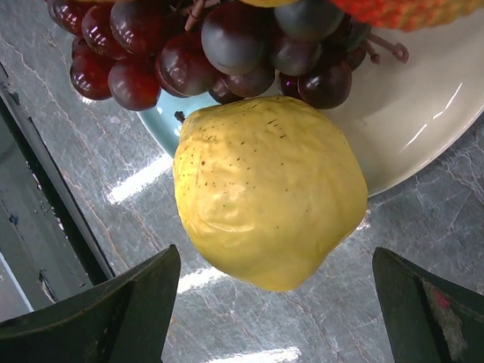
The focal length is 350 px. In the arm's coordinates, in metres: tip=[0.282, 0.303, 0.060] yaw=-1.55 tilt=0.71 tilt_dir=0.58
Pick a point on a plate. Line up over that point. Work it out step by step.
Plate: at (404, 112)
Spot straight below the gripper: (276, 257)
Gap right in the image ~ 0.043 m
Gap up in the image ~ 0.061 m
Image right, in the arm's axes = (cos(yaw), sin(yaw)) = (cos(-1.55), sin(-1.55)) = (0.021, -1.000)
Image up, in the arm's axes = (-sin(yaw), cos(yaw)) = (1.000, 0.021)
Move = gap right * image right + gap up * image up = 0.043 * (0.021, -1.000) + 0.061 * (1.000, 0.021) = (0.062, -0.042) m
New position = tip + move = (0.282, 0.303) + (0.062, -0.042) = (0.344, 0.261) m
Length of the move = sqrt(0.062**2 + (-0.042)**2) = 0.075 m
Lined up before the move (within 0.02 m)? 0.075 >= 0.02, so no
